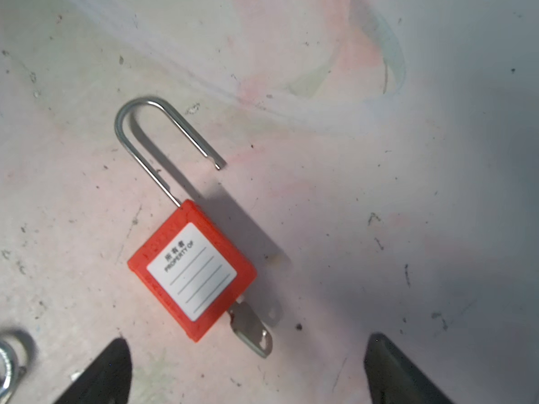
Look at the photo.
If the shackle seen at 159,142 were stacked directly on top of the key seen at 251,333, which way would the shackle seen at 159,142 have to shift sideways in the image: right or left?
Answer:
Right
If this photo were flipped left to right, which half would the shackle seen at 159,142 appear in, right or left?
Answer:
Right
